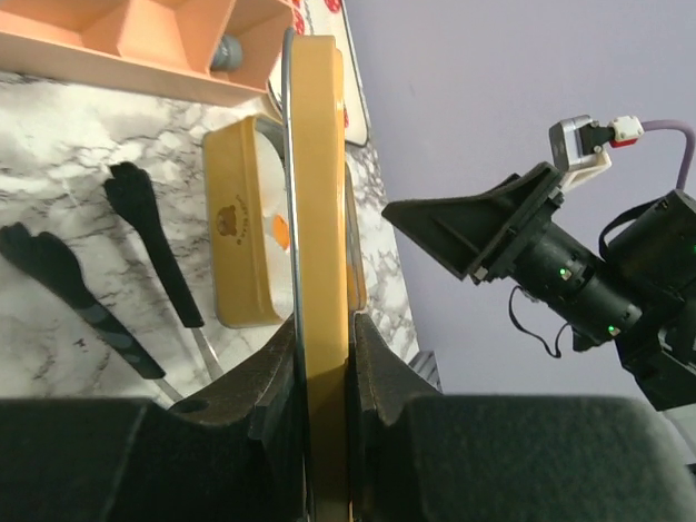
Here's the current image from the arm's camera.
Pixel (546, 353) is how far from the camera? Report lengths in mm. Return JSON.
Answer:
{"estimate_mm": 757}
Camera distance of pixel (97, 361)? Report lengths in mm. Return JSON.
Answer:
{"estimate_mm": 272}
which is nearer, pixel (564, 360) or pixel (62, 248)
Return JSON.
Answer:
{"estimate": "pixel (62, 248)"}
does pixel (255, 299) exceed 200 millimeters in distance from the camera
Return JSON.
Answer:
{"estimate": true}
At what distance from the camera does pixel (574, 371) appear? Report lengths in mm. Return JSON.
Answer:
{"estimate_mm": 743}
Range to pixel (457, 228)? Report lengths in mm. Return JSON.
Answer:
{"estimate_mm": 326}
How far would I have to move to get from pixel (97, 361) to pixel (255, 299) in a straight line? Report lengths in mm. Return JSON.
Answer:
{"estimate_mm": 119}
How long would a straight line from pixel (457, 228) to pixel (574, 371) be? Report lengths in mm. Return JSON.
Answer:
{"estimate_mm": 563}
